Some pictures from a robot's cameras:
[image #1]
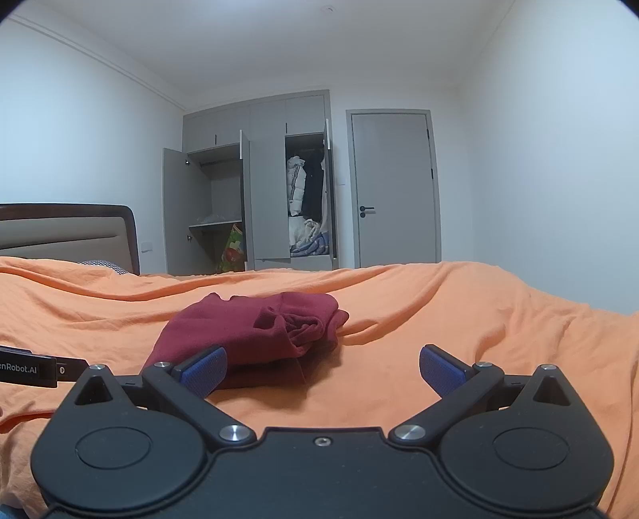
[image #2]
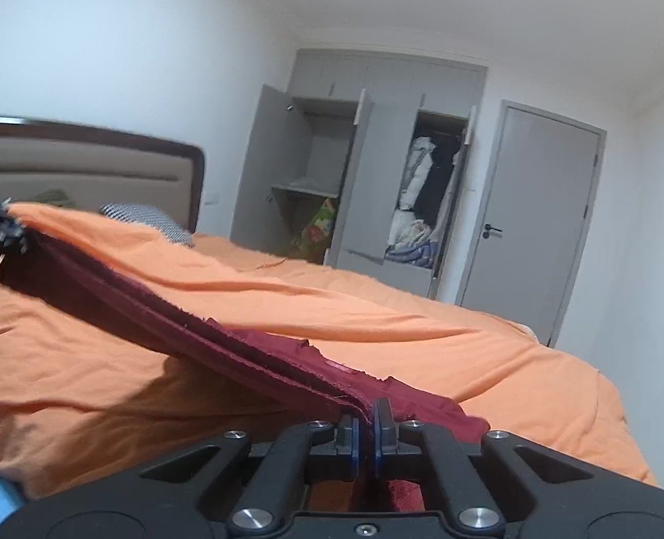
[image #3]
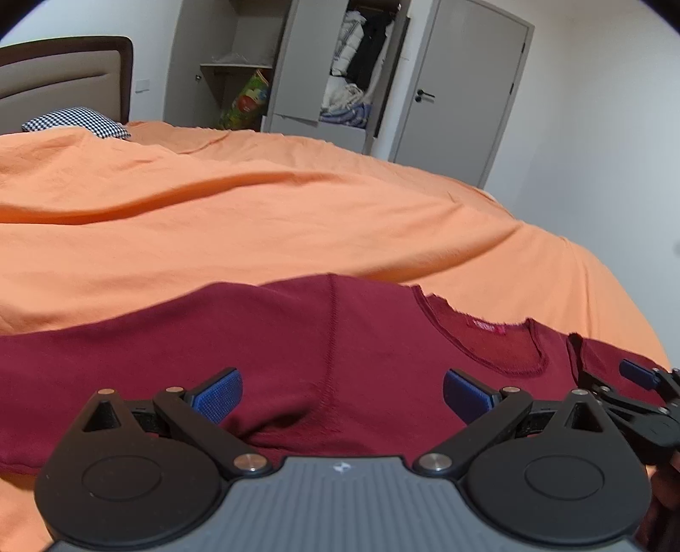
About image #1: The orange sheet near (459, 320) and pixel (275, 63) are 3.05 metres apart.
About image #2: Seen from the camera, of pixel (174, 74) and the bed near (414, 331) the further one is pixel (174, 74).
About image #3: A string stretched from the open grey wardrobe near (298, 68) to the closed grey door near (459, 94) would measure 1.32 metres.
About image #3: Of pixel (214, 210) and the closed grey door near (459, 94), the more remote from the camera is the closed grey door near (459, 94).
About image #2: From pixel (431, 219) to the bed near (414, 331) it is 2.32 metres.
